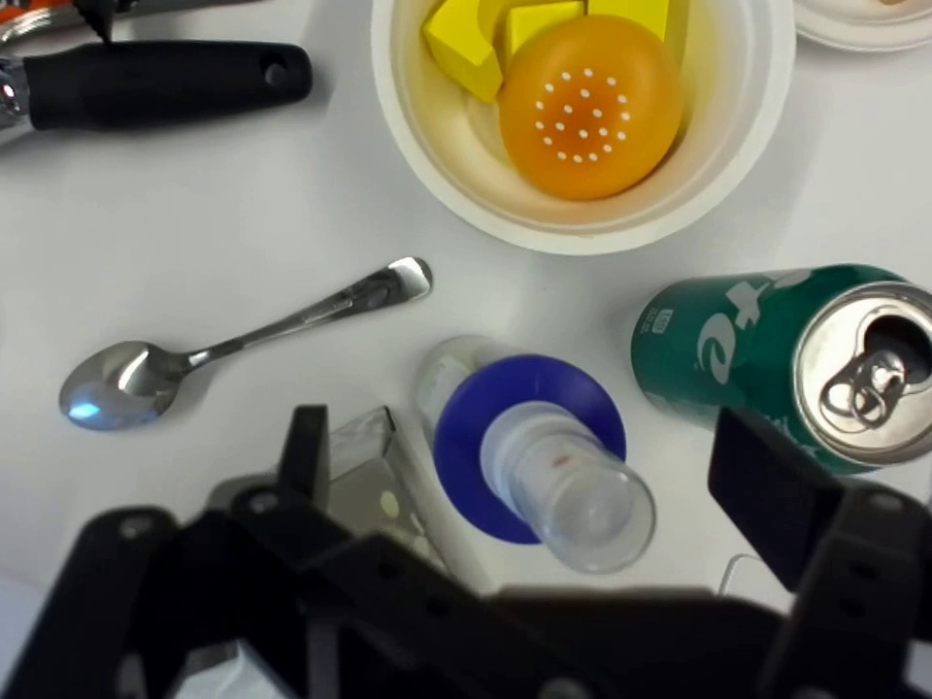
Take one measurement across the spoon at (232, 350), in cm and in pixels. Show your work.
Actual span ≈ 17.5 cm
Opposite edges: (59, 405), (430, 289)
Apparent span = √((430 − 59)² + (405 − 289)²) = 389 px
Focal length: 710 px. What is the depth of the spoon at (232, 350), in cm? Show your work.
Distance from the camera = focal length × actual span / apparent span = 710 × 17.5 / 389 = 31.9 cm
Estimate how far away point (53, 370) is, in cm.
32.5
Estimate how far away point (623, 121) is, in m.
0.279
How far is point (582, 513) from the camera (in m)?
0.134
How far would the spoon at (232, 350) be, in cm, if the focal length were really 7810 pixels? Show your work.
Distance from the camera = focal length × actual span / apparent span = 7810 × 17.5 / 389 = 351.3 cm
